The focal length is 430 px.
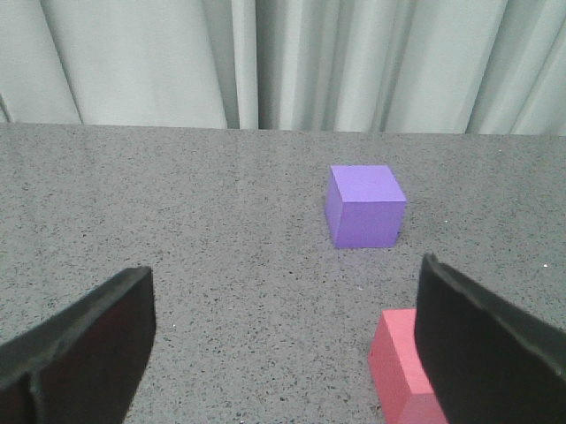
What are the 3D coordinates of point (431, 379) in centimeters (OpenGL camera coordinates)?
(3.4, -4.3, -10.1)

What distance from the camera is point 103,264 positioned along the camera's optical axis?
1.307 feet

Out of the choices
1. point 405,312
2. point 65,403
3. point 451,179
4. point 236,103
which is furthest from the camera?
point 236,103

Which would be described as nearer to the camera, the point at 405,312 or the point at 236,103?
the point at 405,312

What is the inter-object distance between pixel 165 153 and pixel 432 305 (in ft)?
1.62

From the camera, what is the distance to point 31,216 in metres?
0.44

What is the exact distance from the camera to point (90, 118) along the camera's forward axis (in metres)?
0.60

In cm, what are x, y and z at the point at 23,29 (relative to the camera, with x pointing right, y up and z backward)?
(-30.6, 19.1, -51.3)

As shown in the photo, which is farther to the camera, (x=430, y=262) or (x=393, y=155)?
(x=393, y=155)

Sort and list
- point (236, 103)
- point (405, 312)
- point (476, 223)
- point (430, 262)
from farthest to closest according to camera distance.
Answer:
1. point (236, 103)
2. point (476, 223)
3. point (405, 312)
4. point (430, 262)

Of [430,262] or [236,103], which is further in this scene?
[236,103]

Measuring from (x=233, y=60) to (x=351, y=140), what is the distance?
0.643 feet

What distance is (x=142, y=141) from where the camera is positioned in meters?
0.57

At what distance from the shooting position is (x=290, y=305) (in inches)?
14.65

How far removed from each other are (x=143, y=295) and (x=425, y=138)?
0.58 metres

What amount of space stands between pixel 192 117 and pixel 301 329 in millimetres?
360

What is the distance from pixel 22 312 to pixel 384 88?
1.689 feet

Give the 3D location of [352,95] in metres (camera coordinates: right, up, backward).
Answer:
(0.096, 0.135, -0.607)

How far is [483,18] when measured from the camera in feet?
1.80

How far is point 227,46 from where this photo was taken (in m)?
0.58

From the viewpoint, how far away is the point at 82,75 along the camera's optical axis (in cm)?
56.9

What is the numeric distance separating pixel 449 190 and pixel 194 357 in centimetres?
35.5

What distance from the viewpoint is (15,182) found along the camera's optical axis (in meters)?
0.49
